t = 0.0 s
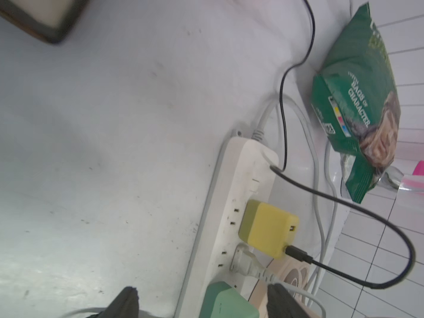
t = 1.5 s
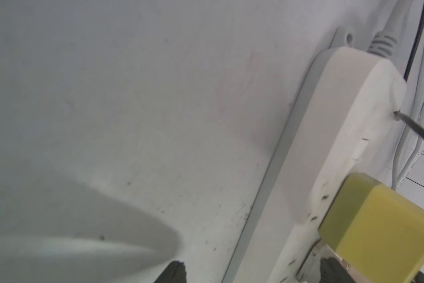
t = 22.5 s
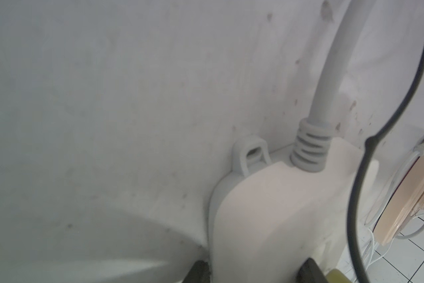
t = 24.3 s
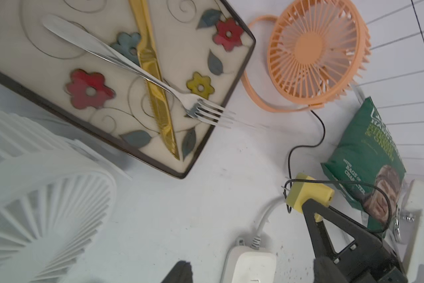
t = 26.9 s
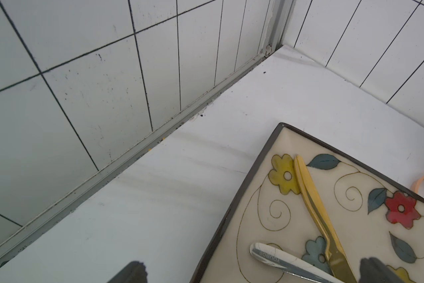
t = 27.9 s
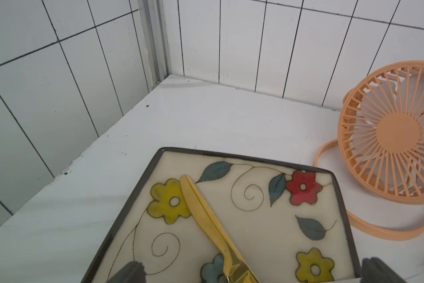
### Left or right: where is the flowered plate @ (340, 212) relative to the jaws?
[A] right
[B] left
A

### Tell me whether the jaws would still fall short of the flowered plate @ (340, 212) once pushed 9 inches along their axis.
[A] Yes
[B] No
B

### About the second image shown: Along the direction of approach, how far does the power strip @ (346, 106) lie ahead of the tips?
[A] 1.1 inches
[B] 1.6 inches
A

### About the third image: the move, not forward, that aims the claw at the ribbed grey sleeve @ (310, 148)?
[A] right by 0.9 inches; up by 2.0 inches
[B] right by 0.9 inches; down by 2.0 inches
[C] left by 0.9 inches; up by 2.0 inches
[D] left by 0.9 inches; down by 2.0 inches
A

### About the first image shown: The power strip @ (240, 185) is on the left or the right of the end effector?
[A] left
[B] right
B

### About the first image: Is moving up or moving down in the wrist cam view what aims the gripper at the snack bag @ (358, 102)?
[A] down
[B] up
B

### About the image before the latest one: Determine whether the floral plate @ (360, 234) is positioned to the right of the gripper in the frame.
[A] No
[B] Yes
B

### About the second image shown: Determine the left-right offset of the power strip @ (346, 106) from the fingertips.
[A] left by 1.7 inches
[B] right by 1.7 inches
B

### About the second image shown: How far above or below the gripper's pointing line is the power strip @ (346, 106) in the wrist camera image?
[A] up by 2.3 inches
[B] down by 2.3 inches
A

